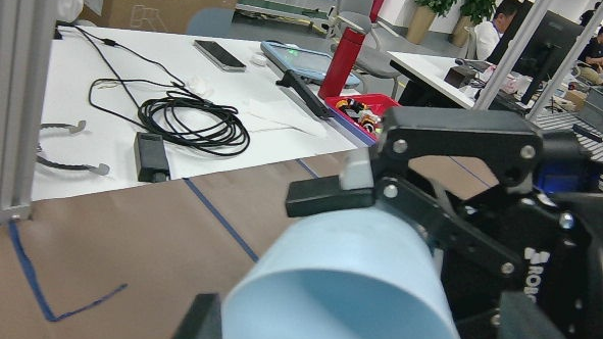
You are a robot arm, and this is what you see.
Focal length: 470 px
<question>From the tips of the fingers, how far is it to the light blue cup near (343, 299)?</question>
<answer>0.3 in</answer>
